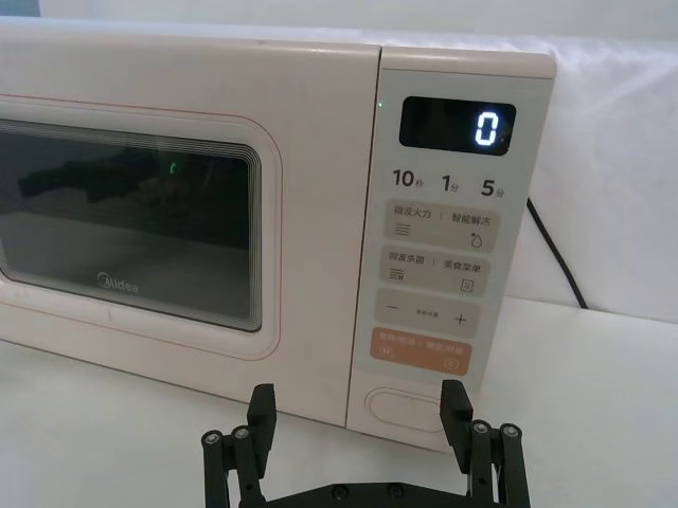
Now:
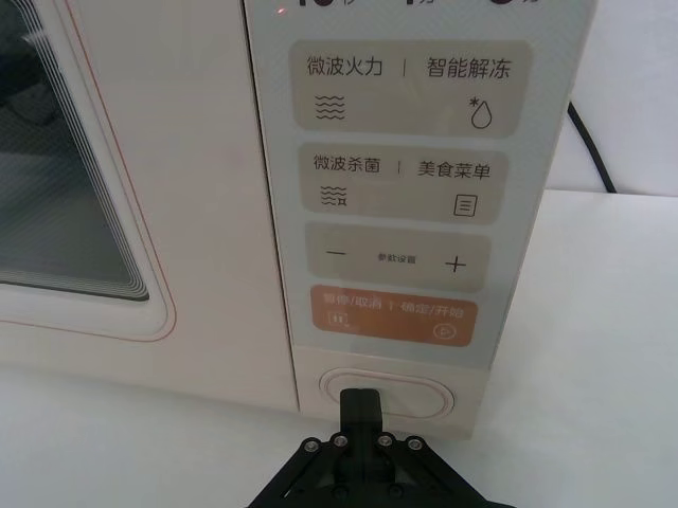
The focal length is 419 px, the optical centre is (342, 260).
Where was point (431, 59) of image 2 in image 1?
[454, 214]
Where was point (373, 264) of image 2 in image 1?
[413, 315]
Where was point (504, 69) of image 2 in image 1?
[487, 222]
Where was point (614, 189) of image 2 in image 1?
[586, 305]
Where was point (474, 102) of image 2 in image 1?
[473, 234]
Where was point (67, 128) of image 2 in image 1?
[251, 223]
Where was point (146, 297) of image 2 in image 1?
[257, 330]
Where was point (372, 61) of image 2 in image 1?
[426, 211]
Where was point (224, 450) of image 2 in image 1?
[286, 450]
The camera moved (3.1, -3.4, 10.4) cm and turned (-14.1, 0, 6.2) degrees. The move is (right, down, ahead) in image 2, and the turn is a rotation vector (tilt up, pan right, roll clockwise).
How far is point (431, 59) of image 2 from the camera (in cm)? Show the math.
In image 1: (454, 214)
Lens distortion: small
With the camera's turn undone = (454, 214) rotated by (14.1, 0, -6.2) degrees = (449, 92)
Shift in y = 92 - 59 = 33 px
Pixels from centre = 92 - 260 = -168 px
Depth = (focal length × move down - pixels from centre × move ahead) / shift = (419 × (-3.4) - (-168) × 10.4) / 33 = (-1424.6 - (-1747.2)) / 33 = 322.6 / 33 = 9.8 cm
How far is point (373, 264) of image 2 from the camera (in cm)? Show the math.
In image 1: (413, 315)
Lens distortion: small
With the camera's turn undone = (413, 315) rotated by (14.1, 0, -6.2) degrees = (413, 204)
Shift in y = 204 - 264 = -60 px
Pixels from centre = 204 - 260 = -56 px
Depth = (focal length × move down - pixels from centre × move ahead) / shift = (419 × (-3.4) - (-56) × 10.4) / (-60) = (-1424.6 - (-582.4)) / (-60) = -842.2 / (-60) = 14.0 cm
